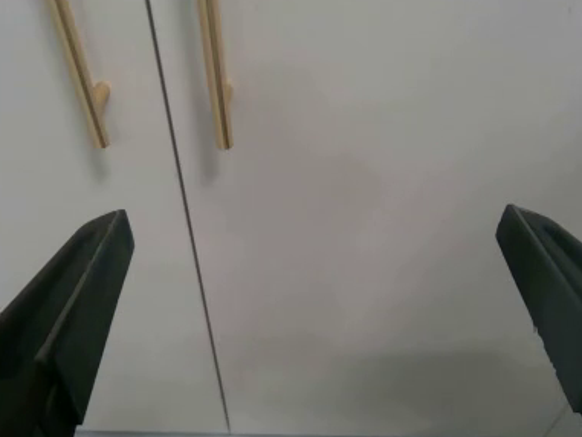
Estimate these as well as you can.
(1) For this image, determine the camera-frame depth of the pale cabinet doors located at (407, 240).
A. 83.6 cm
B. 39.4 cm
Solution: B
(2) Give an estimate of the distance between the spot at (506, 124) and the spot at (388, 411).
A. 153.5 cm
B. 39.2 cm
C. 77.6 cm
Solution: B
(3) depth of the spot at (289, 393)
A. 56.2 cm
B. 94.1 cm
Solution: A
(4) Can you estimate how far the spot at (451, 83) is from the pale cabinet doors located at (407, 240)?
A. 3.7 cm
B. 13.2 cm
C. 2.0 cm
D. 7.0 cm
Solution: B
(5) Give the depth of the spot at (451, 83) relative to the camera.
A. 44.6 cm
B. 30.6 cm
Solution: B
